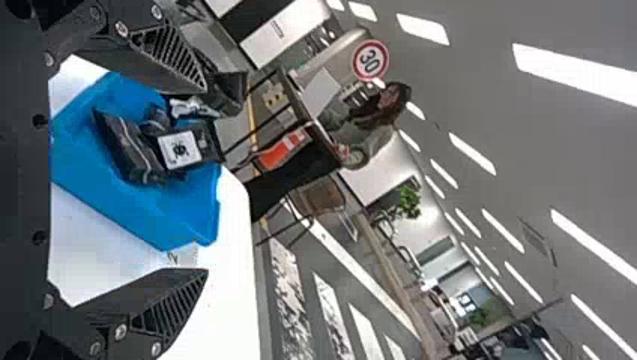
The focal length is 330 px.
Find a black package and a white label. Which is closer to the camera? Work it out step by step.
Black package: at (135, 161), depth: about 47.2 cm
White label: at (178, 144), depth: about 55.5 cm
Comparison: 47.2 < 55.5
Answer: black package
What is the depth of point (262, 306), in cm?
210.1
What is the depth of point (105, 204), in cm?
39.3
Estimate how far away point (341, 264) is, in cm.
452.6
